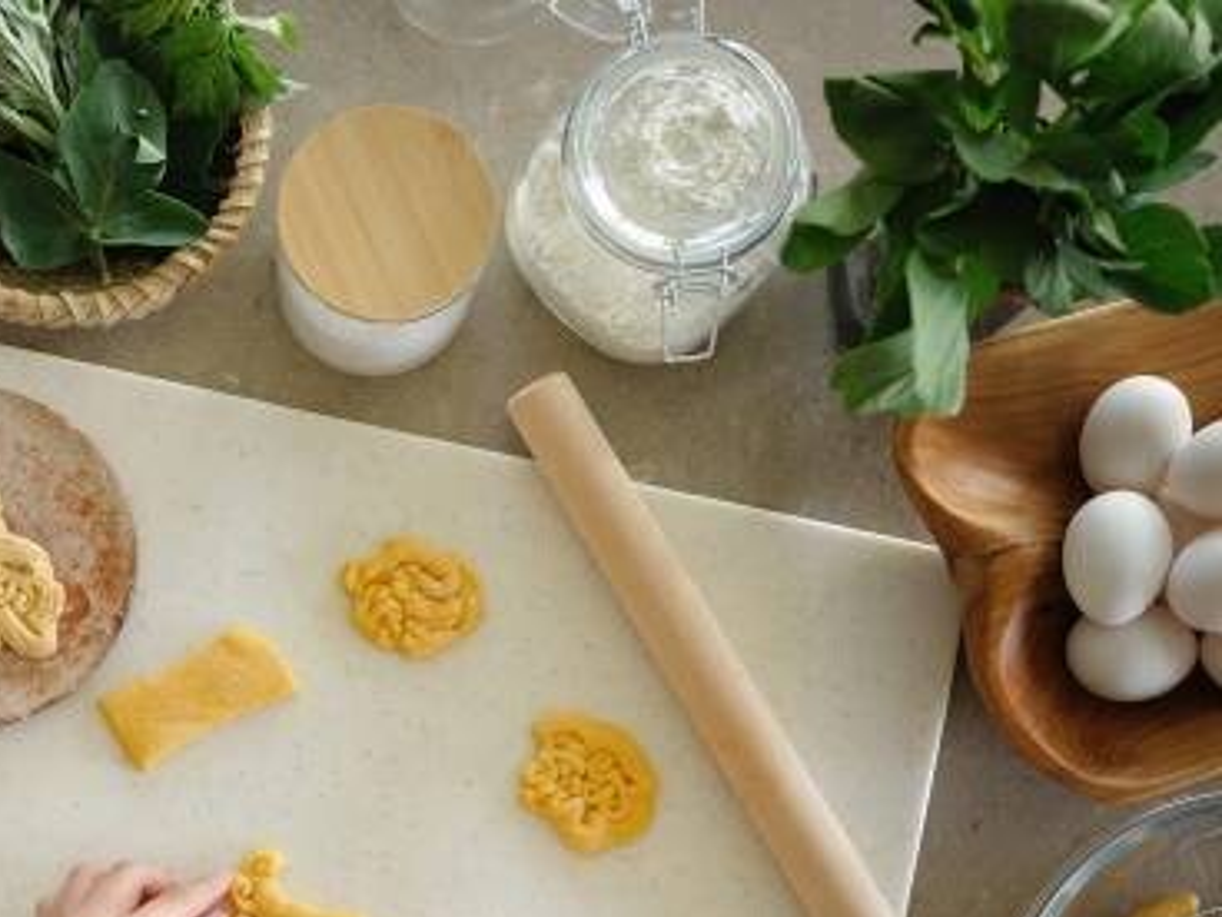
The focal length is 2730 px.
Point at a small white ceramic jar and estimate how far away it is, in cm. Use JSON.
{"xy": [383, 237], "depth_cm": 124.6}
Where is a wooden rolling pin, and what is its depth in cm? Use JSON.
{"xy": [748, 749], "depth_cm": 126.8}
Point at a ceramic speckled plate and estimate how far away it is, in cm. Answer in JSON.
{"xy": [31, 506], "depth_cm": 130.3}
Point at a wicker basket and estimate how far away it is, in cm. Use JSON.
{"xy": [71, 287], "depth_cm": 126.9}
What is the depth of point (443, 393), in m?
1.332
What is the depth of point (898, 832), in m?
1.307
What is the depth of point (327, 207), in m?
1.247
